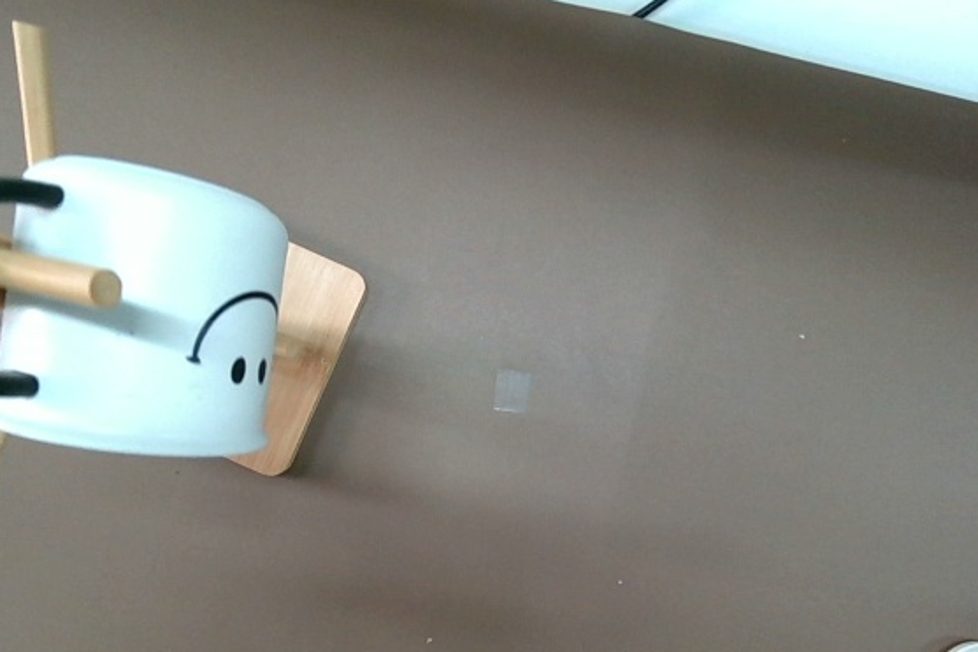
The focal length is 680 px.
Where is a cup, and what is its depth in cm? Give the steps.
Pixel: (162, 375)
Opposite edges: (69, 445), (101, 158)
Apparent size = sqrt((101 - 69)^2 + (445 - 158)^2) = 289 px
Physical size ≈ 8.9 cm
Distance from the camera = focal length * physical size / apparent size = 680 * 8.9 / 289 = 20.9 cm
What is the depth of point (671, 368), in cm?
49.5
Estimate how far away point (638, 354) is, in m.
0.495
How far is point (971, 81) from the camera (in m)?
0.496
